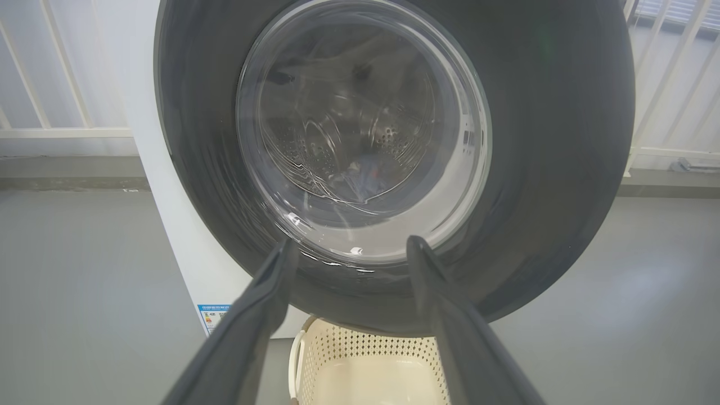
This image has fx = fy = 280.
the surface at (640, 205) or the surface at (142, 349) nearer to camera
the surface at (142, 349)

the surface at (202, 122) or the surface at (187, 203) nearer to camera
the surface at (202, 122)

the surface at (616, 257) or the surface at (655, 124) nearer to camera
the surface at (616, 257)

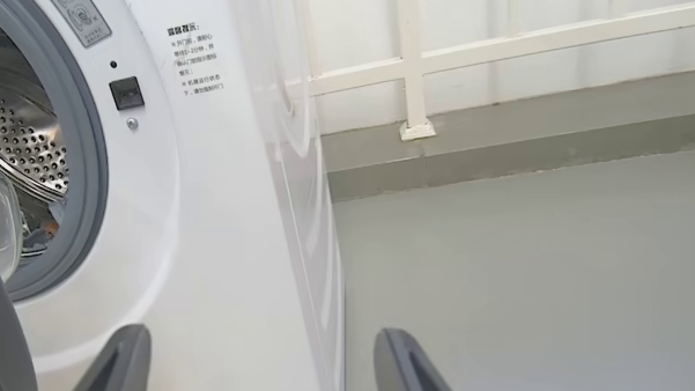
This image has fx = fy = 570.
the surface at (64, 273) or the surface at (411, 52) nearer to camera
the surface at (64, 273)

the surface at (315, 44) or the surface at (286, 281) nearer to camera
the surface at (286, 281)

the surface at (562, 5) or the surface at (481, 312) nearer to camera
the surface at (481, 312)

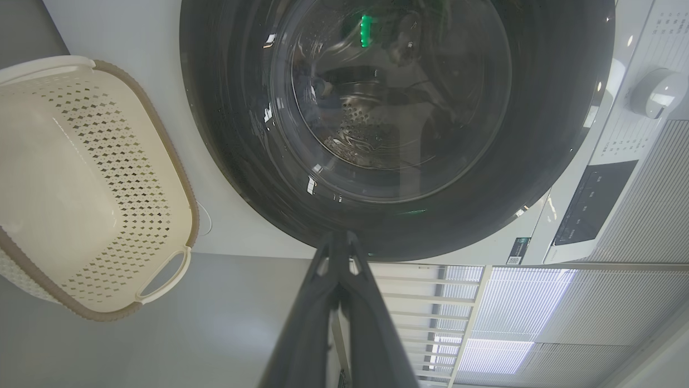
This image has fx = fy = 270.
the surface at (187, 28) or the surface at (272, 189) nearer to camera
the surface at (187, 28)

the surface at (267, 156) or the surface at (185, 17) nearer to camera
the surface at (185, 17)

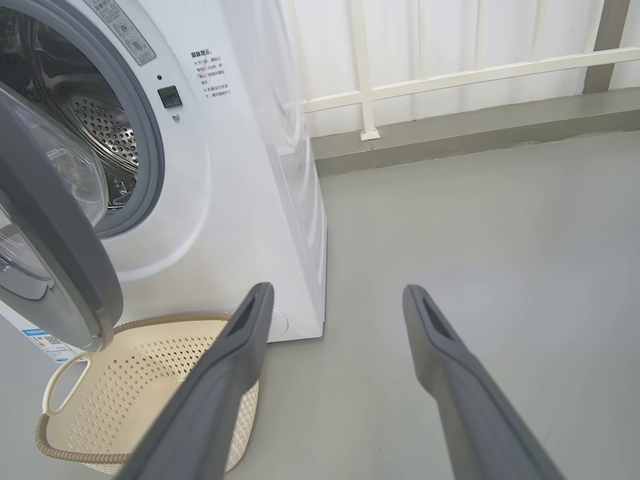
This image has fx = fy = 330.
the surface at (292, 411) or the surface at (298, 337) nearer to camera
the surface at (292, 411)

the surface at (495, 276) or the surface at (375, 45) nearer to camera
the surface at (495, 276)

